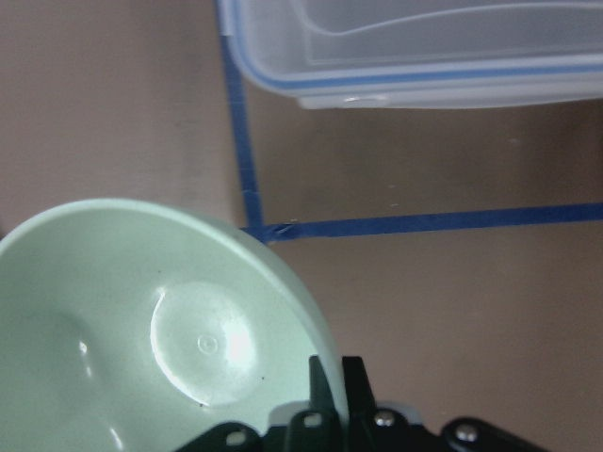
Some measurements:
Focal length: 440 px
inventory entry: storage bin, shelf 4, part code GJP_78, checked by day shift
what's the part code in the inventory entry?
the part code is GJP_78.

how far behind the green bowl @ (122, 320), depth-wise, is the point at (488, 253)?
by 6.5 cm

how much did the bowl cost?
i can't tell the bowl's price from a photo.

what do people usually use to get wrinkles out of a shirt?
an iron

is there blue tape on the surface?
yes, there is

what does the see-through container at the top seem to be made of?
clear plastic

